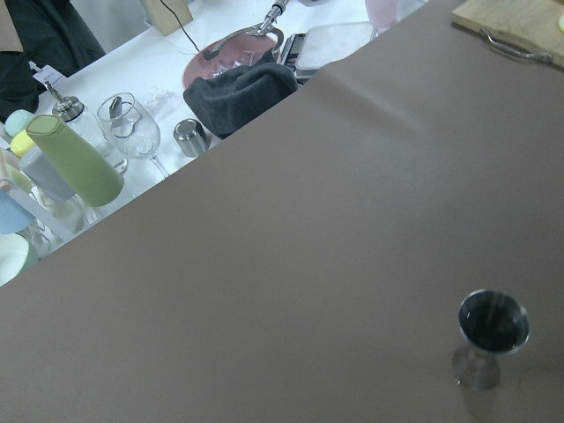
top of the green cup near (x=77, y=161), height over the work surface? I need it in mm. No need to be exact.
It reaches 131 mm.

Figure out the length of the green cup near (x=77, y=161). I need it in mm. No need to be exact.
I'd guess 158 mm.

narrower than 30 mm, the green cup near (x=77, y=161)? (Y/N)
N

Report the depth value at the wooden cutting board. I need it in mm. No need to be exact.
Maybe 599 mm.

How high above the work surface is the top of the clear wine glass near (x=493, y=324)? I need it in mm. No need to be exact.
Its top is 115 mm up.

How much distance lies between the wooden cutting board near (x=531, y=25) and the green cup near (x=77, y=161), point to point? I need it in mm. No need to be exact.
Around 694 mm.

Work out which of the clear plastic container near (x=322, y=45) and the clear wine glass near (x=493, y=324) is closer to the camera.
The closer one is the clear wine glass.

